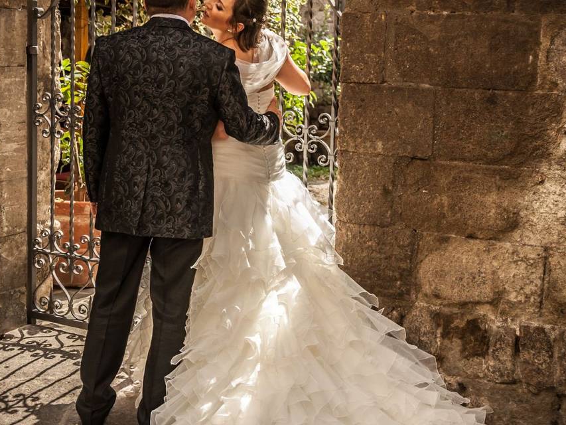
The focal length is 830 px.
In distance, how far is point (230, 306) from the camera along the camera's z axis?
3597mm

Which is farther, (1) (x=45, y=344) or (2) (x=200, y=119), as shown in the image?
(1) (x=45, y=344)

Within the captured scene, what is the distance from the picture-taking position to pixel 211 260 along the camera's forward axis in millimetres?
3634

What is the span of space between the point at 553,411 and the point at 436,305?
0.71 meters

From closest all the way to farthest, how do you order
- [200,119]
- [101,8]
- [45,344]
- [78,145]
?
[200,119] → [45,344] → [78,145] → [101,8]

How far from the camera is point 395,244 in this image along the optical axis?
399 cm

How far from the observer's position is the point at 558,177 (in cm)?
373

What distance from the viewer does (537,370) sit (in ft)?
12.6

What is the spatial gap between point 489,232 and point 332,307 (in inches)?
31.9

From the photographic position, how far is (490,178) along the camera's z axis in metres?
3.81

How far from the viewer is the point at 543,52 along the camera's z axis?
368cm

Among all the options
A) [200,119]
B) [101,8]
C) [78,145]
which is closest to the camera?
[200,119]

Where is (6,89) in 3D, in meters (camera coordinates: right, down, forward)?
(-1.71, -0.76, 5.15)

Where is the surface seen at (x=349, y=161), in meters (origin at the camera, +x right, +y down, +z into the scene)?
(0.32, -0.25, 4.01)

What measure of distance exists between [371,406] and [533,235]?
108 cm

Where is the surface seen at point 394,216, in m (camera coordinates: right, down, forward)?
(0.53, 0.02, 3.97)

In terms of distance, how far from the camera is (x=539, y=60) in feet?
12.1

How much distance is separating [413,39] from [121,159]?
1.44m

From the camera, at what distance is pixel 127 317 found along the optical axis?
3.67 meters

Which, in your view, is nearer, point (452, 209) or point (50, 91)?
point (452, 209)

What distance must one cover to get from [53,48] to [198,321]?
2.43m

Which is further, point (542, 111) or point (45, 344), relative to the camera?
point (45, 344)

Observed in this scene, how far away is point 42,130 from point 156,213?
2.22 meters
